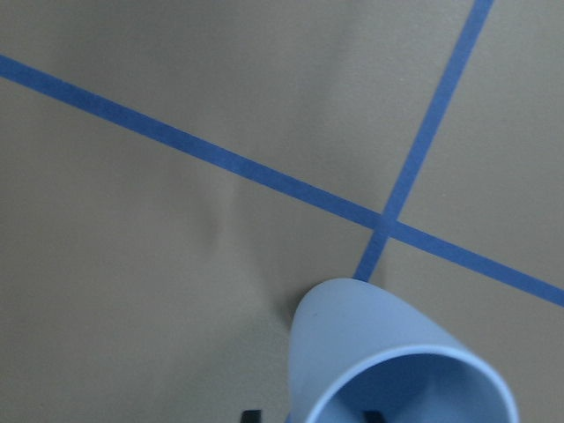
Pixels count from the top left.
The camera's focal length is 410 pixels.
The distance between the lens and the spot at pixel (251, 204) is 224 mm.
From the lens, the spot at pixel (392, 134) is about 225 mm away.
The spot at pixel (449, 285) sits 245 mm from the camera.
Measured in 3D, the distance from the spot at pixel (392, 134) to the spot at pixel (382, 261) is 72 mm.
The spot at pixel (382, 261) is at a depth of 238 mm.
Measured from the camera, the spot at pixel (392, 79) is 220 mm away.
